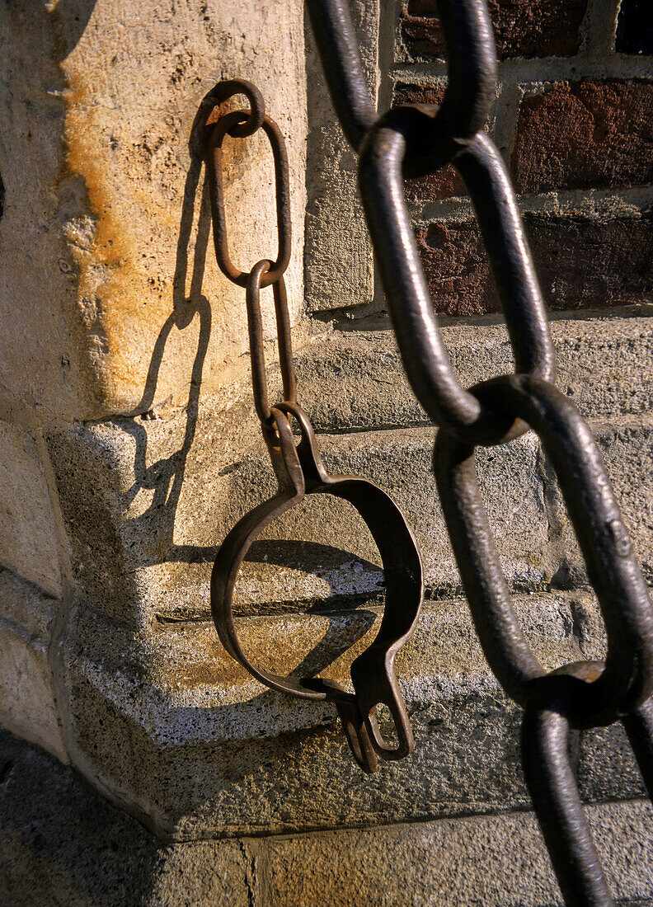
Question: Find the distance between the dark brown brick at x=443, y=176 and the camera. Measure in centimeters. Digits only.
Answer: 57.8

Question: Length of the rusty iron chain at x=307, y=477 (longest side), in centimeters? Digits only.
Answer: 35.3

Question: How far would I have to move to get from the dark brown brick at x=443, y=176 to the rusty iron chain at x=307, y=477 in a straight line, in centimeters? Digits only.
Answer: 21.9

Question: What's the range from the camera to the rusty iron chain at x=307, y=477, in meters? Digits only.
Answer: 0.480

